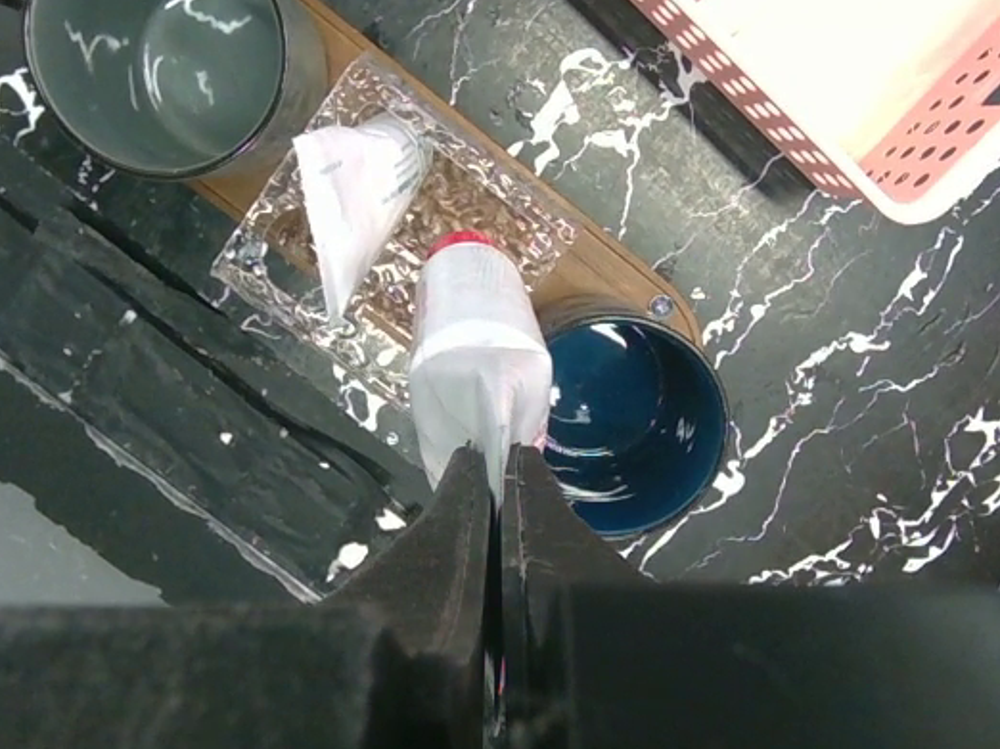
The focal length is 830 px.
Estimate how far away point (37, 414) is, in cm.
42.2
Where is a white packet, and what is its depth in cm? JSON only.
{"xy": [477, 366], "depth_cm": 16.5}
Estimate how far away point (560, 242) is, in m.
0.302
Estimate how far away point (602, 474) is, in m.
0.375
